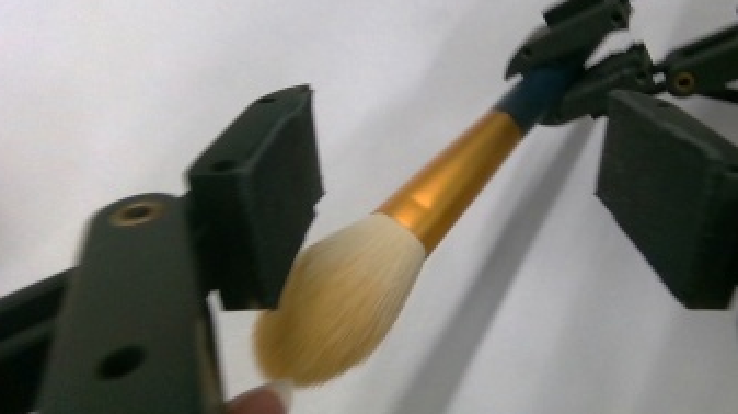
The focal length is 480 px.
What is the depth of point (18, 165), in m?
0.204
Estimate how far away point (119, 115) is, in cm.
21.5
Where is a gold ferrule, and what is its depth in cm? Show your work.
Position in the image: (428, 204)
Endpoints: (436, 158), (477, 192)
Apparent size = sqrt((477 - 436)**2 + (192 - 158)**2) = 53 px
Physical size ~ 1.3 cm
Depth = focal length * physical size / apparent size = 480 * 1.3 / 53 = 11.8 cm
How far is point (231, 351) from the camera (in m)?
0.180
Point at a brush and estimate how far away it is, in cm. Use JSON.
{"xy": [318, 336], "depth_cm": 8.2}
